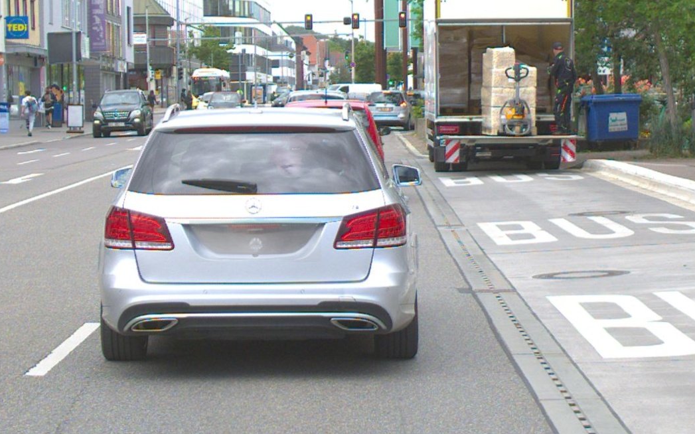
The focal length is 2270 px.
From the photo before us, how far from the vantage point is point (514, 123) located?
1583 inches

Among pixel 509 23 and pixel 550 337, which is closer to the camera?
pixel 550 337

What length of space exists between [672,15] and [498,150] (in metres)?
6.82

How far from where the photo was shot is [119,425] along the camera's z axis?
1082 cm

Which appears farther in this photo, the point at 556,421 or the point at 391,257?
the point at 391,257

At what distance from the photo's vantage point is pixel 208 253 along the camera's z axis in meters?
11.9

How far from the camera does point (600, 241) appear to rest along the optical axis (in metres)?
22.7

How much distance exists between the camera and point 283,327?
11834mm

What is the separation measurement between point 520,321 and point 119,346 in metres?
3.65

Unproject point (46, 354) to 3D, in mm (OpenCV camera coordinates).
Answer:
(-1803, 815, 13595)

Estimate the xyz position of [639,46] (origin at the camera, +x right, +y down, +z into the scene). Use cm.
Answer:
(696, -405, 5429)

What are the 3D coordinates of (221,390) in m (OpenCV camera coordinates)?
(-0.67, 0.91, 12.01)

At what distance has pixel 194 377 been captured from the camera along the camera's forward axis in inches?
486

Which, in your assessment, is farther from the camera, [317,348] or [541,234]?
[541,234]

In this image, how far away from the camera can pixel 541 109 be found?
1575 inches

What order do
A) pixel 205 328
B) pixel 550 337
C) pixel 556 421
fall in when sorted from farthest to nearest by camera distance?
1. pixel 550 337
2. pixel 205 328
3. pixel 556 421

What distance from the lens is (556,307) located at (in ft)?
53.8

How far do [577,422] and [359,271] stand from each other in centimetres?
166

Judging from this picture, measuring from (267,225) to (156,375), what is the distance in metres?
1.27

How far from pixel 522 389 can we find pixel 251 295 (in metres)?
1.52

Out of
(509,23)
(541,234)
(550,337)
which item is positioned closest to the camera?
(550,337)

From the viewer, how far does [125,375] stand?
41.4 feet

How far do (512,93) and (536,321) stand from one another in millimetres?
24965
